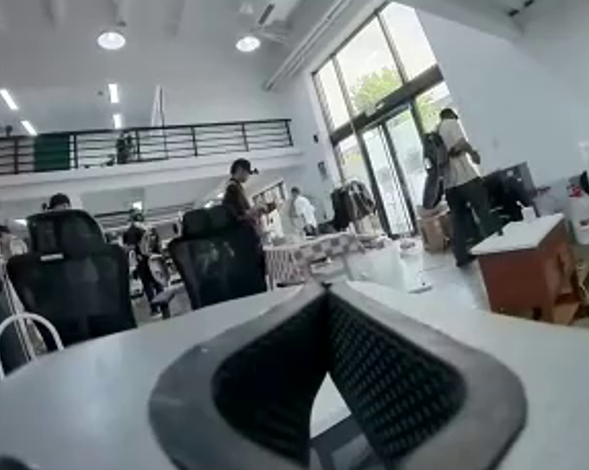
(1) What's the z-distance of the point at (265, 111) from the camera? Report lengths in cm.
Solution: 745.1 centimeters.
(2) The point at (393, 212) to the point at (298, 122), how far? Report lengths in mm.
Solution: 3185 millimeters.
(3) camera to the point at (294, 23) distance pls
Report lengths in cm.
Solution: 565.1 centimeters.
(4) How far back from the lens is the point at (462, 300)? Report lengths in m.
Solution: 2.514 meters.
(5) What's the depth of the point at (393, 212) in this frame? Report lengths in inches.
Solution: 242.5 inches.
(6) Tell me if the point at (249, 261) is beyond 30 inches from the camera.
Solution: Yes.
